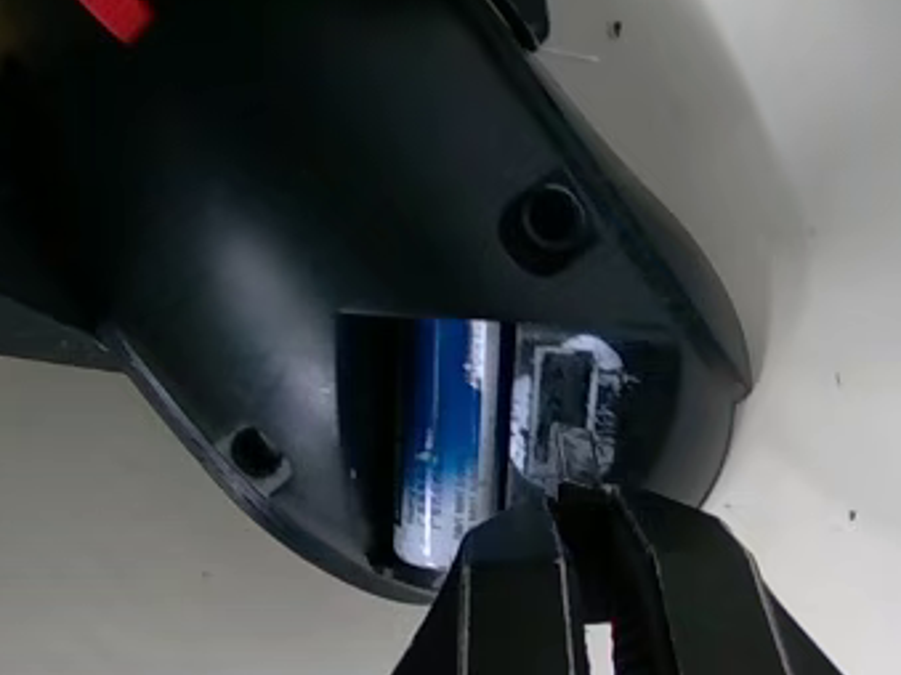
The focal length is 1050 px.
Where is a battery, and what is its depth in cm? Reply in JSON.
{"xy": [453, 453], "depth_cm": 11.9}
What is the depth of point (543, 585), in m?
0.080
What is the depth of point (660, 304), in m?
0.109
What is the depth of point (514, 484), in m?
0.119
